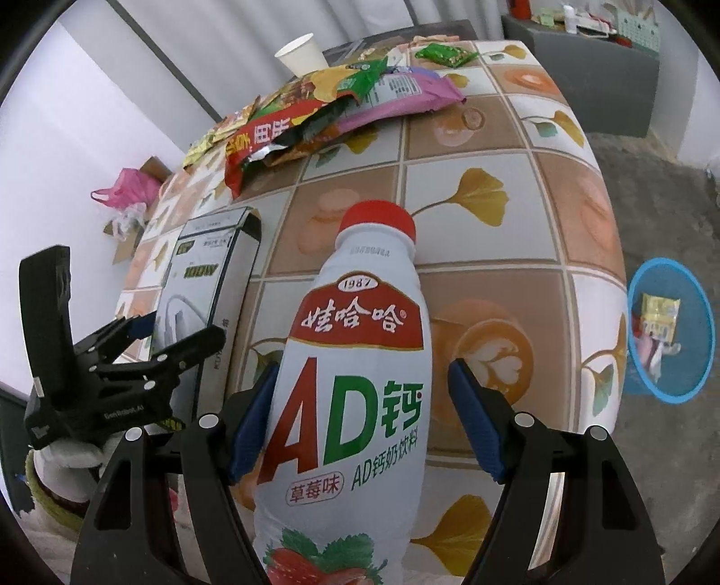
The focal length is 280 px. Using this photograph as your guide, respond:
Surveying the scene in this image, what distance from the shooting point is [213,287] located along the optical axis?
17.4 cm

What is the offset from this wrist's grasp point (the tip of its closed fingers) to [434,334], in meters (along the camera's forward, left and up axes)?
(0.005, -0.033, 0.016)

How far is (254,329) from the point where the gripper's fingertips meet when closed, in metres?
0.10

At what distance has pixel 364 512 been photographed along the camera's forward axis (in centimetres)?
6.3

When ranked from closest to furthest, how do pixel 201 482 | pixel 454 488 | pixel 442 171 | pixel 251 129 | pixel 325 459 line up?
pixel 201 482 < pixel 325 459 < pixel 454 488 < pixel 442 171 < pixel 251 129

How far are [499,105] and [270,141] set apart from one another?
0.21 metres

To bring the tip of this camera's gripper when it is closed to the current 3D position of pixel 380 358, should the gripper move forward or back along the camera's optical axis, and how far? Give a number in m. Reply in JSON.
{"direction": "back", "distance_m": 0.046}

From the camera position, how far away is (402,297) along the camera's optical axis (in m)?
0.10

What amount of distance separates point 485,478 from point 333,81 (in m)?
0.30

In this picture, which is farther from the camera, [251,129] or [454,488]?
[251,129]

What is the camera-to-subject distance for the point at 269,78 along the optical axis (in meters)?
0.85

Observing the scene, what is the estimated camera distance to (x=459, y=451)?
10.6cm

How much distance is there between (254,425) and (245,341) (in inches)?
4.63

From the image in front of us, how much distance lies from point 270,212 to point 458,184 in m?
0.16

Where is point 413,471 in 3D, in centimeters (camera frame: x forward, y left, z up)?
(7.5, -1.5, -5.8)

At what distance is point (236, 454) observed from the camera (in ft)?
0.20

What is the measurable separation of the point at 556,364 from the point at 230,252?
0.708 ft

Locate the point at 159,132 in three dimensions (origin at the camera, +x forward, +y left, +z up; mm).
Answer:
(780, 887, 695)

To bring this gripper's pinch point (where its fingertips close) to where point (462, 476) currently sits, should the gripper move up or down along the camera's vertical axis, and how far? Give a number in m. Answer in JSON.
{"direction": "down", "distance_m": 0.046}

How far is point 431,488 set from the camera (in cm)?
10.2

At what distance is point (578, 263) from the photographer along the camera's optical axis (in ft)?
0.38

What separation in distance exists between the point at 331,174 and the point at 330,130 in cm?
4.4

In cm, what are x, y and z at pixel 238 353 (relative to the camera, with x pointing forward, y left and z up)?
(18.1, 9.2, -4.3)

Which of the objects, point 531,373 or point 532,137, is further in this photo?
point 532,137

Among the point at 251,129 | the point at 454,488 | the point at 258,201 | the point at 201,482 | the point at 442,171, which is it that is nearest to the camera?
the point at 201,482

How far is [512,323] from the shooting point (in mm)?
121

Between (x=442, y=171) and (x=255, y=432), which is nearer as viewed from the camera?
(x=255, y=432)
